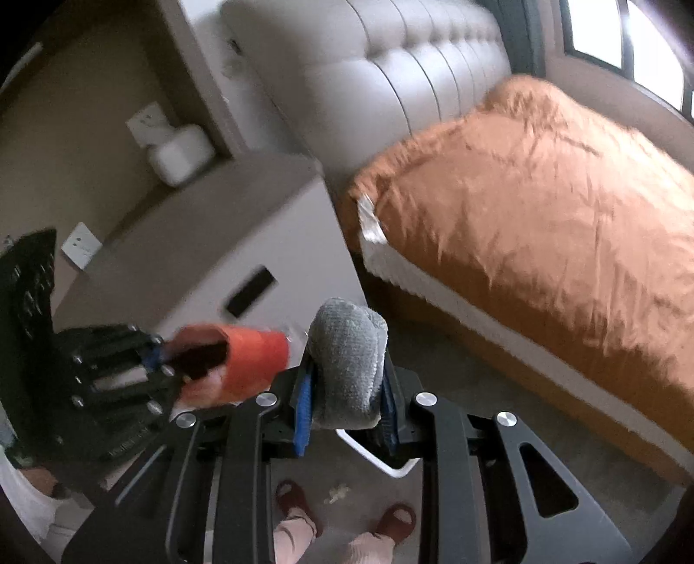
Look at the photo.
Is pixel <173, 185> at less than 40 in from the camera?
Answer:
yes
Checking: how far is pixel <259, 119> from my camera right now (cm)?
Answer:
53.4 cm
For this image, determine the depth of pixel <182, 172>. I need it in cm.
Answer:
38.6 cm
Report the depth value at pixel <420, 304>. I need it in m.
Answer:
0.727 m
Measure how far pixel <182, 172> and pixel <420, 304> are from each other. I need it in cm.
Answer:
66.1 cm
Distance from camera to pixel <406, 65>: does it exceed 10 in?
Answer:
yes
